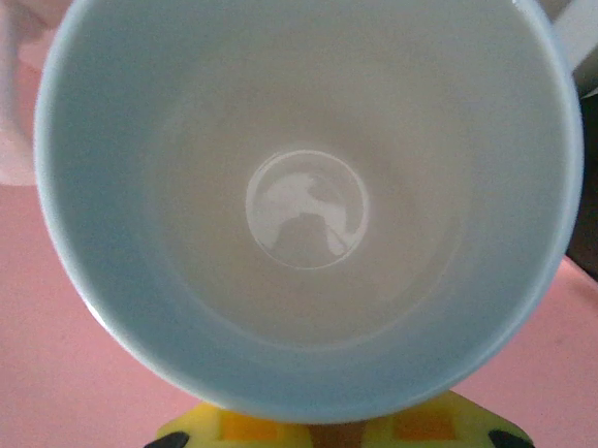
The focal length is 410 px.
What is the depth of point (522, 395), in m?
0.18
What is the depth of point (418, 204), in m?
0.10
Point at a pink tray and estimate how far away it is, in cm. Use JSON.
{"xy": [576, 378], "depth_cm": 18.1}
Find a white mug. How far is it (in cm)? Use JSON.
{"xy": [311, 189], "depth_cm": 14.2}
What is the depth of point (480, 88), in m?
0.07
